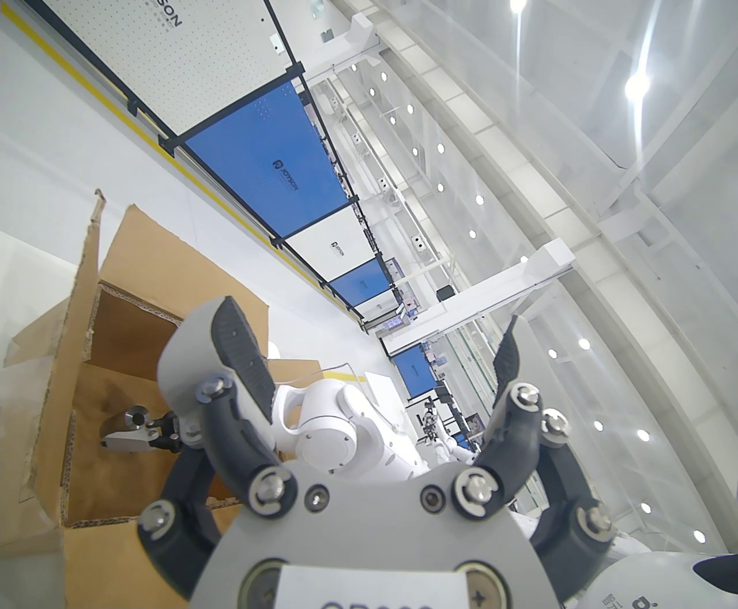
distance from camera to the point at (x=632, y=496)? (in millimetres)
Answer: 5419 millimetres
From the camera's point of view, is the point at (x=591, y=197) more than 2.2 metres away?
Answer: Yes
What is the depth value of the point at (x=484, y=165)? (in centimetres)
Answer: 613.8 centimetres
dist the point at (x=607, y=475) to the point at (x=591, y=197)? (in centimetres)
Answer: 595.7 centimetres
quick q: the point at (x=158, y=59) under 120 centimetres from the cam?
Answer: No
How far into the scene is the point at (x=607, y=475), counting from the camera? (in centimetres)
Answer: 570.2 centimetres
